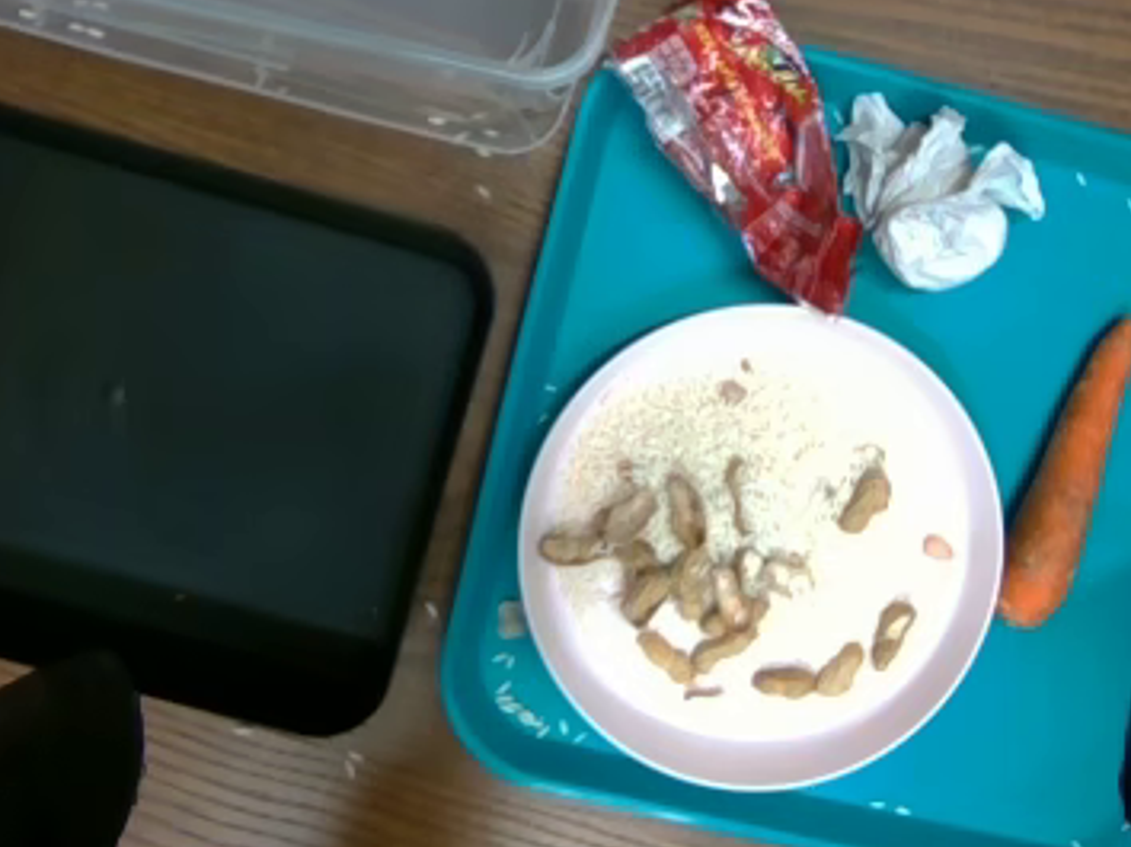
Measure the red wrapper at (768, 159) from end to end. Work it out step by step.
Real span ≈ 12.1 cm
Endpoints: (672, 8), (849, 286)
Apparent span = √((849 − 672)² + (286 − 8)²) = 330 px
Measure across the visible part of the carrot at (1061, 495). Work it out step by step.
Real span ≈ 12.9 cm
Endpoints: (1018, 626), (1120, 319)
Apparent span = √((1120 − 1018)² + (626 − 319)²) = 324 px
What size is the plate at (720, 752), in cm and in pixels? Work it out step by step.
Real span ≈ 18.4 cm
Endpoints: (760, 308), (760, 787)
Apparent span = 787 − 308 = 479 px
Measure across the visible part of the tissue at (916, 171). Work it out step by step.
Real span ≈ 7.8 cm
Endpoints: (853, 109), (998, 253)
Apparent span = √((998 − 853)² + (253 − 109)²) = 204 px
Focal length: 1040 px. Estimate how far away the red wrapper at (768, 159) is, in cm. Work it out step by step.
Depth = focal length × real span / apparent span = 1040 × 12.1 / 330 = 38.1 cm
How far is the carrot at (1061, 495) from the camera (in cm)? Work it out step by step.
Depth = focal length × real span / apparent span = 1040 × 12.9 / 324 = 41.4 cm
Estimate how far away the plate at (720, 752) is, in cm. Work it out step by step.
Depth = focal length × real span / apparent span = 1040 × 18.4 / 479 = 39.9 cm
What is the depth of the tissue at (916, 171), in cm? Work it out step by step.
Depth = focal length × real span / apparent span = 1040 × 7.8 / 204 = 39.8 cm
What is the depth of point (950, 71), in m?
0.420
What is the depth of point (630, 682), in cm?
40.3
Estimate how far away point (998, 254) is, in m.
0.396
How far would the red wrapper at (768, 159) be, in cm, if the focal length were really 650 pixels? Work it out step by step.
Depth = focal length × real span / apparent span = 650 × 12.1 / 330 = 23.8 cm
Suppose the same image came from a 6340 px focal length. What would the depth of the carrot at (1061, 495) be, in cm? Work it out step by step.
Depth = focal length × real span / apparent span = 6340 × 12.9 / 324 = 252.4 cm
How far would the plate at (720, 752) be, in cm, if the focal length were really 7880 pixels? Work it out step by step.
Depth = focal length × real span / apparent span = 7880 × 18.4 / 479 = 302.7 cm
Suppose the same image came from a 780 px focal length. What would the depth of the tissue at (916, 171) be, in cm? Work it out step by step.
Depth = focal length × real span / apparent span = 780 × 7.8 / 204 = 29.8 cm
